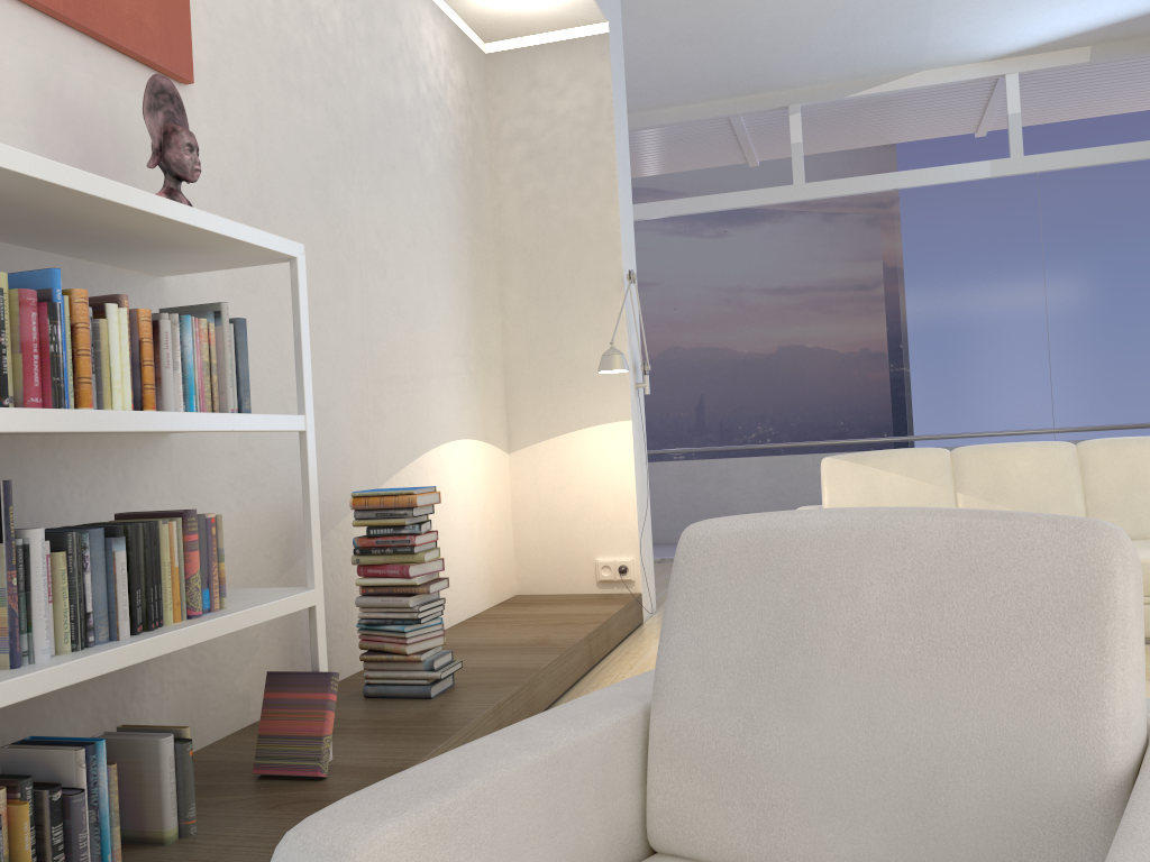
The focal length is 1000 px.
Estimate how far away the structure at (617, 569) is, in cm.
534.0
